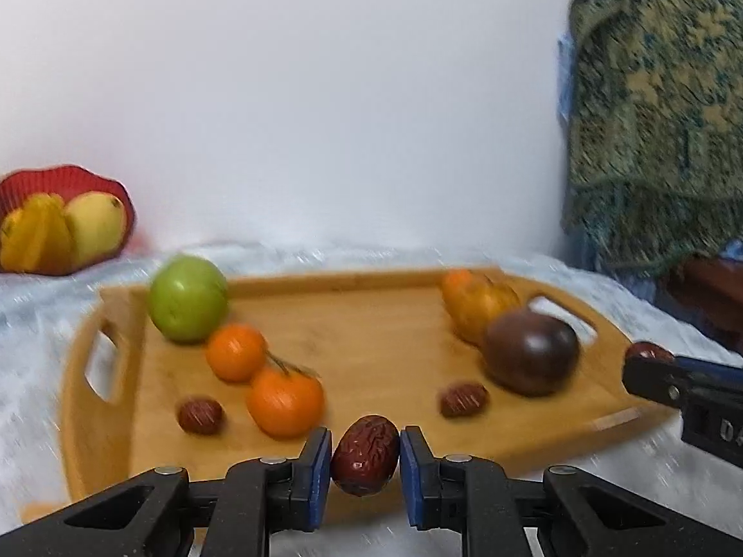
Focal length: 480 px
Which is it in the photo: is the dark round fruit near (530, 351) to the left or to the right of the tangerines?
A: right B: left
A

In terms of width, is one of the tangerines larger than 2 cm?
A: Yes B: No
A

